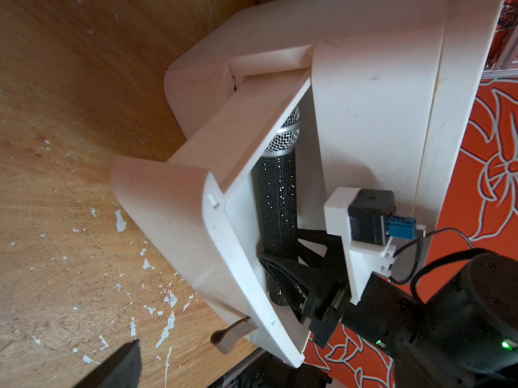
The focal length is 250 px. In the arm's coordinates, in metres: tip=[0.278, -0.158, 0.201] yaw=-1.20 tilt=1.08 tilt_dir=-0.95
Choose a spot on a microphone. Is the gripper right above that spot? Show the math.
Microphone: pixel (273, 171)
Where the gripper would land: (39, 255)
Gap right in the image: about 0.143 m
Gap up in the image: about 0.048 m
Image right, in the arm's axes = (cos(yaw), sin(yaw)) = (cos(-1.20), sin(-1.20)) = (0.362, -0.932)
Image up, in the arm's axes = (-sin(yaw), cos(yaw)) = (0.932, 0.362)
Move = gap right * image right + gap up * image up = 0.143 * (0.362, -0.932) + 0.048 * (0.932, 0.362) = (0.097, -0.116) m
Target = tip + move = (0.278, -0.158) + (0.097, -0.116) = (0.375, -0.274) m
Length of the move = sqrt(0.097^2 + (-0.116)^2) = 0.151 m
Lined up (within 0.02 m)? 0.151 >= 0.02, so no
